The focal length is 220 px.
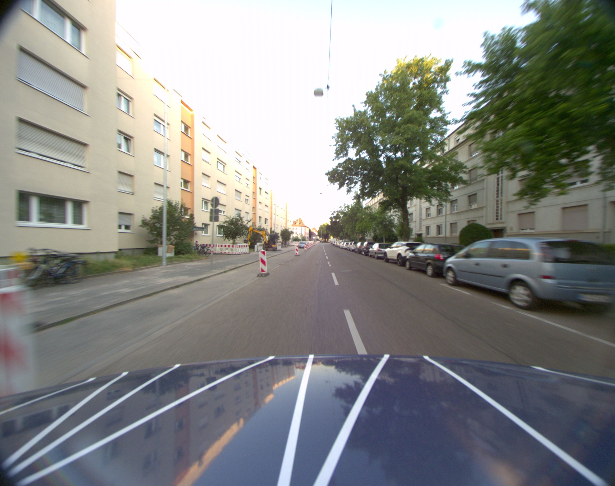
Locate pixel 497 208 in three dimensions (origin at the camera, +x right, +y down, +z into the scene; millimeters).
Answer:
(19468, -3564, 22521)

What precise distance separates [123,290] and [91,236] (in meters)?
6.30

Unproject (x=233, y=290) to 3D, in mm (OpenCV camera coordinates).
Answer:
(-2616, 1695, 7952)

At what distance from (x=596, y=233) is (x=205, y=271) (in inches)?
941

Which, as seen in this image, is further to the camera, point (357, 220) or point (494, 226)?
point (357, 220)

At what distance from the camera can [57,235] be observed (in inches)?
388

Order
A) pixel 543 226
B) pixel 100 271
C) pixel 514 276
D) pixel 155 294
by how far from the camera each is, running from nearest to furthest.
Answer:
pixel 514 276 → pixel 155 294 → pixel 100 271 → pixel 543 226

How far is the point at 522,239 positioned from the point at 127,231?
1249 inches

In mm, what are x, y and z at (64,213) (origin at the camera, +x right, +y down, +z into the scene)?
(-11333, -1371, 10600)

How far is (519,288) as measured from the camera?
4.90m

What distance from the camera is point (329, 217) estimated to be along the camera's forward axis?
248 ft

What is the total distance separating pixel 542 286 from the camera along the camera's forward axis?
433 centimetres

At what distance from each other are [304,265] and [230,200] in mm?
19819

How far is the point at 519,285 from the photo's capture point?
4.77 meters

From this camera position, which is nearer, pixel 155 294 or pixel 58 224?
pixel 155 294

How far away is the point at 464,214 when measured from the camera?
88.6 feet

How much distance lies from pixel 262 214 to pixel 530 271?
42332mm

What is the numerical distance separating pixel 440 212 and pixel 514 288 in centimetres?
3276

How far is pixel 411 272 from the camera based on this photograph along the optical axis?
448 inches

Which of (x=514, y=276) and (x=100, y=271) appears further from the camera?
(x=100, y=271)

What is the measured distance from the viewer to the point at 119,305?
19.1 ft

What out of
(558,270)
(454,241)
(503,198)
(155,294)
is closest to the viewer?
(558,270)

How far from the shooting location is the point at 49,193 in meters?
9.57
